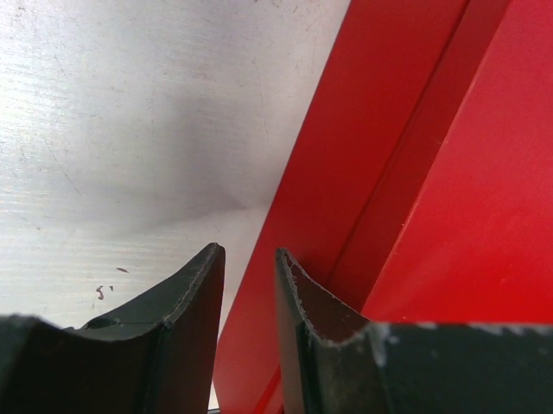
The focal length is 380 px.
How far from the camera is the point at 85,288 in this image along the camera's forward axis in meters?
0.165

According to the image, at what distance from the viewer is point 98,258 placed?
16.0 centimetres

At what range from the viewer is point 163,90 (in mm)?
133

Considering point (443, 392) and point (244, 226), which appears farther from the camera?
point (244, 226)

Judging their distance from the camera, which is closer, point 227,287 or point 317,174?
point 317,174

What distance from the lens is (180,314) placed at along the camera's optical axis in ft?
0.257

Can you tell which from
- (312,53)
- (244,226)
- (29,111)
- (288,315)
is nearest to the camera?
(288,315)

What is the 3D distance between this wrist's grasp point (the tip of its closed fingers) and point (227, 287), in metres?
0.054

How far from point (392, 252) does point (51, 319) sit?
0.510ft

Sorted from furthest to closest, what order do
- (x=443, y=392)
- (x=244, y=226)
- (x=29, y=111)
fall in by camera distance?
(x=244, y=226)
(x=29, y=111)
(x=443, y=392)

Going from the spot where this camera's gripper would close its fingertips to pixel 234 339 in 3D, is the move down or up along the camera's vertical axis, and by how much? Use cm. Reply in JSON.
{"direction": "down", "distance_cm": 5.0}

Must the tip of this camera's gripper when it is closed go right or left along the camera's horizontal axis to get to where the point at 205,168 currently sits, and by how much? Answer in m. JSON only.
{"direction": "left", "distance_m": 0.018}

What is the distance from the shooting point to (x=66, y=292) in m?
0.163

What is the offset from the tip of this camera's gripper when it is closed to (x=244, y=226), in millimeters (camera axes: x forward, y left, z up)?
(29, 4, 10)

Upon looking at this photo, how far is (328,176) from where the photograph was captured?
13.9cm

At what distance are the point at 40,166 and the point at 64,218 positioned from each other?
0.077ft

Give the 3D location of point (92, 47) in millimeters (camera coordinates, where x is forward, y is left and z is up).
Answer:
(118, 60, 52)

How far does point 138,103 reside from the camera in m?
0.132

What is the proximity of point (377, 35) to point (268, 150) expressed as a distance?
0.200 feet

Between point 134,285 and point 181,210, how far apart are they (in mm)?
46

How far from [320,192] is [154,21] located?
0.270 ft

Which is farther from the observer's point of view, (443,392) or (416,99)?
(416,99)

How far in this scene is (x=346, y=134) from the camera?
5.23 inches

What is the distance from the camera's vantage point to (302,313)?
81 millimetres

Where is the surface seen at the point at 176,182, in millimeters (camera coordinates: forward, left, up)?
(154, 41, 10)

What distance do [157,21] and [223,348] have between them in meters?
0.162

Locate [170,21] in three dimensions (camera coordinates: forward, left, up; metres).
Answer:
(0.123, 0.035, 0.062)
